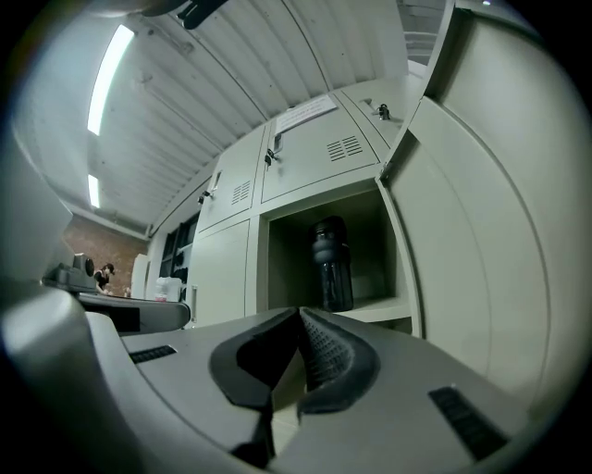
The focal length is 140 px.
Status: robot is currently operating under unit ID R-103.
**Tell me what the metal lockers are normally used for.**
They are normally used for storing personal belongings securely.

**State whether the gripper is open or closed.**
The gripper's fingers look closed or nearly closed, with their tips together.

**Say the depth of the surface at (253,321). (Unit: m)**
0.080 metres.

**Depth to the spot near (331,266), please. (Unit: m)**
0.277 metres.

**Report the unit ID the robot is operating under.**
The robot is operating under unit ID R-103.

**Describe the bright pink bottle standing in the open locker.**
The bottle there is black, not pink.

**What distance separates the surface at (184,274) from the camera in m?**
2.090 metres.

